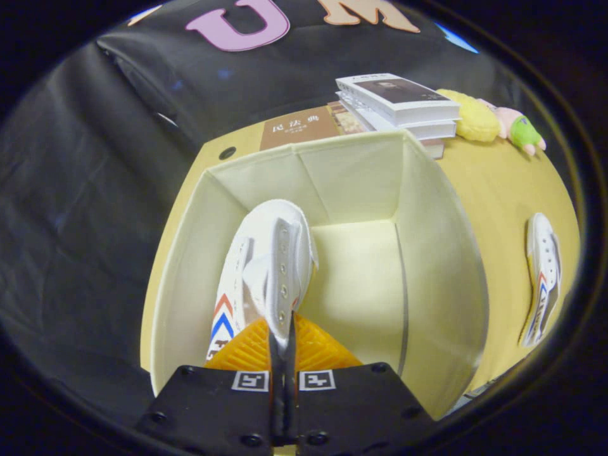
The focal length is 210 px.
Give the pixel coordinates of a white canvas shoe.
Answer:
[268,269]

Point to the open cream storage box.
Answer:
(437, 253)

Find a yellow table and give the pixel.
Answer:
[506, 190]

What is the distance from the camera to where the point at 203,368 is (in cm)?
5.9

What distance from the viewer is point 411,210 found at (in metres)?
0.185

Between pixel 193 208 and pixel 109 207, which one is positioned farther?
pixel 109 207

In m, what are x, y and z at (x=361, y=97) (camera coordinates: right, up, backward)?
(0.121, 0.291, -0.318)

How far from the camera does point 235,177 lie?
19.0 cm

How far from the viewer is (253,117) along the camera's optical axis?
0.632m

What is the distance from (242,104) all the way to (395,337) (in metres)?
0.809

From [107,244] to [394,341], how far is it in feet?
2.449

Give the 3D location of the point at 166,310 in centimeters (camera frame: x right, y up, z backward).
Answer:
(-10.5, -7.3, -12.2)

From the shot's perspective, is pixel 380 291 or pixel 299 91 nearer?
pixel 380 291

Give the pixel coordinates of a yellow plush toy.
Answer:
(491, 120)

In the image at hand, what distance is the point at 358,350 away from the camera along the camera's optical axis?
201mm

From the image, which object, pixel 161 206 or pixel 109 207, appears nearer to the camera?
pixel 109 207

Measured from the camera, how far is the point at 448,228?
4.44 inches

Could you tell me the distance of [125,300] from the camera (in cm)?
43.8

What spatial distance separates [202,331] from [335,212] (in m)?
0.207

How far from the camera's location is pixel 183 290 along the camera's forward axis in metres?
0.143

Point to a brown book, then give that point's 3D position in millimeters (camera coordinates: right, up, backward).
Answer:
(297,126), at (-9, 257, -410)

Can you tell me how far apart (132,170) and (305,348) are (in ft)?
2.472
